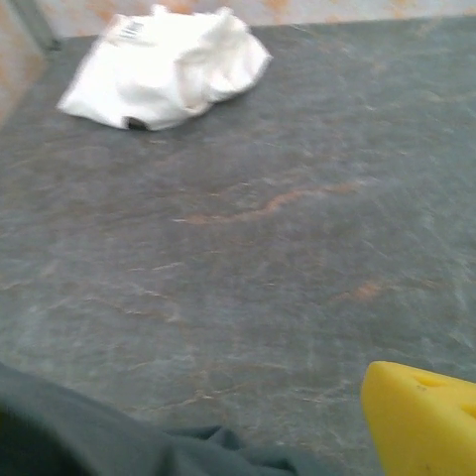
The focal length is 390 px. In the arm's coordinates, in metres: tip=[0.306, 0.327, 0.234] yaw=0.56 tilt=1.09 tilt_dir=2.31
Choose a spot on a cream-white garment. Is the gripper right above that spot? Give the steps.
Cream-white garment: pixel (157, 68)
Where the gripper would land: (287, 455)
Error right in the picture ≈ -0.077 m
Error up in the picture ≈ 0.374 m
Picture right, in the arm's axes = (cos(yaw), sin(yaw)) = (cos(0.56), sin(0.56)) = (0.847, 0.531)
Picture up, in the arm's axes = (-sin(yaw), cos(yaw)) = (-0.531, 0.847)
Move = error right * picture right + error up * picture up = -0.077 * (0.847, 0.531) + 0.374 * (-0.531, 0.847) = (-0.264, 0.276) m
Goal = tip + move = (0.306, 0.327) + (-0.264, 0.276) = (0.042, 0.603) m
Length of the move = sqrt((-0.264)^2 + 0.276^2) = 0.382 m
Lined up (within 0.02 m)? 0.382 >= 0.02, so no
